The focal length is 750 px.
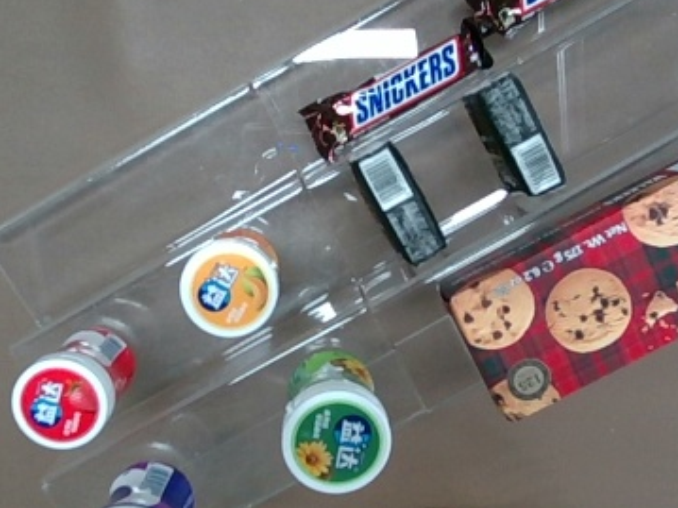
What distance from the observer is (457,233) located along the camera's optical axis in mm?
565

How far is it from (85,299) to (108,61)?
0.176m

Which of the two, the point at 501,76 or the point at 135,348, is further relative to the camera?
the point at 135,348

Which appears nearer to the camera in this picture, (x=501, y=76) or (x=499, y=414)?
(x=501, y=76)

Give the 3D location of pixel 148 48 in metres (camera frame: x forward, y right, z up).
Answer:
(0.550, -0.138, 0.149)

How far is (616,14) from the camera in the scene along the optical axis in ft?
1.775

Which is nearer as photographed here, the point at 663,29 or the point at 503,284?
the point at 503,284

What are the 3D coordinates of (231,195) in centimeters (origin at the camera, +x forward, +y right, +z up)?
(55.8, -8.0, 4.3)

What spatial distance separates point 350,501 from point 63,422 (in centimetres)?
27.0

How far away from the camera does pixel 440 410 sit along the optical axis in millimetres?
583

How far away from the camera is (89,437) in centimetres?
40.5

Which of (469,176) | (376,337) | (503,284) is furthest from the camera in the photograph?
(469,176)

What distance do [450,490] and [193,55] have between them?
15.33 inches

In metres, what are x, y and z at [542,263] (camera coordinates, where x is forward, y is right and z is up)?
(0.418, 0.114, -0.005)

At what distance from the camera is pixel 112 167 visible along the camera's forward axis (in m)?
0.554

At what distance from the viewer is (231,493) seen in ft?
1.668

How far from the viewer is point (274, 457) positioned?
1.697 ft

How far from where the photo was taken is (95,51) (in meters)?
0.550

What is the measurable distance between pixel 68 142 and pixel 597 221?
1.226 feet

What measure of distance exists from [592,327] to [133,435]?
1.012 feet

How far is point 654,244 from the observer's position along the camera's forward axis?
40.9cm

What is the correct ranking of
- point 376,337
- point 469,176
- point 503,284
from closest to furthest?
point 503,284 → point 376,337 → point 469,176

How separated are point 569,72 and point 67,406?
40.8 centimetres
